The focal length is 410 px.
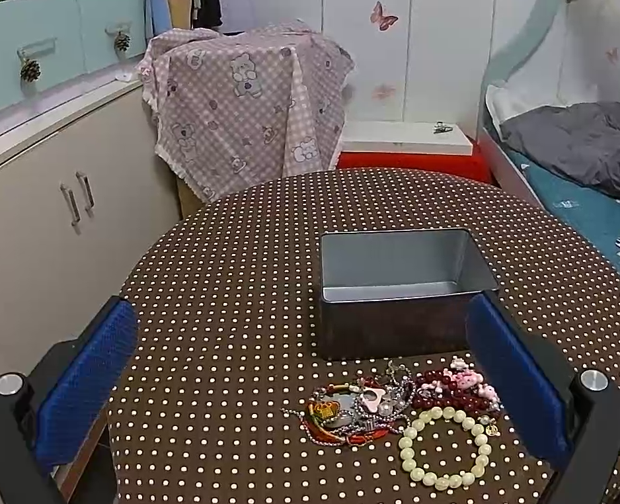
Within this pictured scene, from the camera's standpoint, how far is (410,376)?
31.1cm

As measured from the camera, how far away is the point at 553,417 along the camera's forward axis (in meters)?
0.065

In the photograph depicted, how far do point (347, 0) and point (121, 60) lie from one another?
3.293 ft

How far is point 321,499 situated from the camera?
0.754 ft

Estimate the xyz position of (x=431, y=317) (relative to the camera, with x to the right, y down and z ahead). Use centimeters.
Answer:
(9.2, 5.2, 30.1)

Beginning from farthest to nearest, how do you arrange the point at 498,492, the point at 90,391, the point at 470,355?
the point at 470,355
the point at 498,492
the point at 90,391

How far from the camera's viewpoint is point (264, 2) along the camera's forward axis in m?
1.531

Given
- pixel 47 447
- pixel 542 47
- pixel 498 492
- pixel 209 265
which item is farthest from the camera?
pixel 542 47

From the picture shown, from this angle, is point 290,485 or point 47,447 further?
point 290,485

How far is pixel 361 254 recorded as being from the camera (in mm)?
375

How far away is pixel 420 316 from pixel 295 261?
177mm

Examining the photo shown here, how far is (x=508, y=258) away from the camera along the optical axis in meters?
0.429

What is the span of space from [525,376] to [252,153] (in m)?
1.168

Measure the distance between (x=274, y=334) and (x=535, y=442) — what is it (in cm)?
29.7

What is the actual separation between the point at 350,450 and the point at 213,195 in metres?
1.108

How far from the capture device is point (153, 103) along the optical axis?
3.539ft

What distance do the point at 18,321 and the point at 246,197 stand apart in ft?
1.763

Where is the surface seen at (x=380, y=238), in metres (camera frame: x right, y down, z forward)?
(0.063, -0.012, 0.364)

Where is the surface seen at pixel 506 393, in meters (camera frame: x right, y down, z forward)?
(0.046, 0.036, 0.086)

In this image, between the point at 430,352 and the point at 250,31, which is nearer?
the point at 430,352

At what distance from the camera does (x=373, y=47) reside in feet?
5.282

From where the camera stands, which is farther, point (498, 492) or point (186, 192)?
point (186, 192)

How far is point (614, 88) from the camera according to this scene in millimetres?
1516
